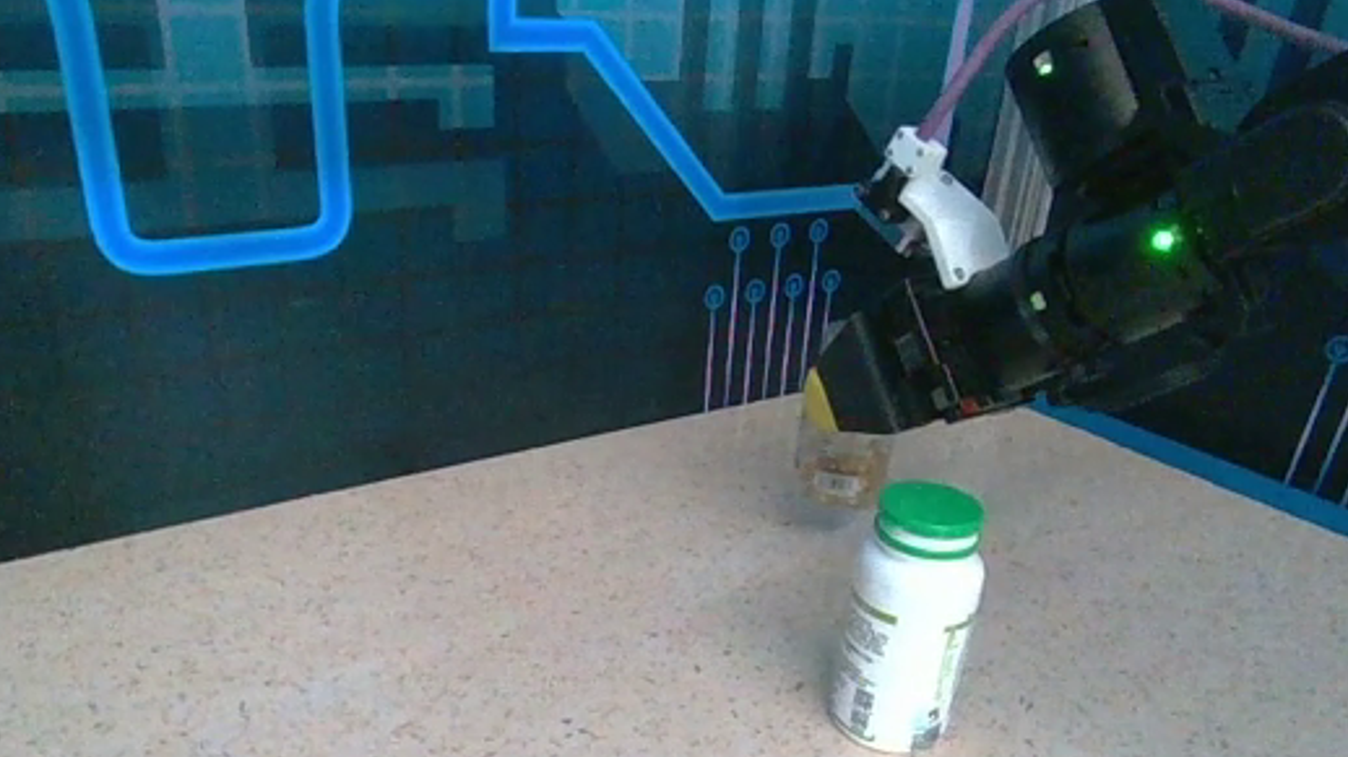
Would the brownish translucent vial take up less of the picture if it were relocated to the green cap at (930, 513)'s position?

no

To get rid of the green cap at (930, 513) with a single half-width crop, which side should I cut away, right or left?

right

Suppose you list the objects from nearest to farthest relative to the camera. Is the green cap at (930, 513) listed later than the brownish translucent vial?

no

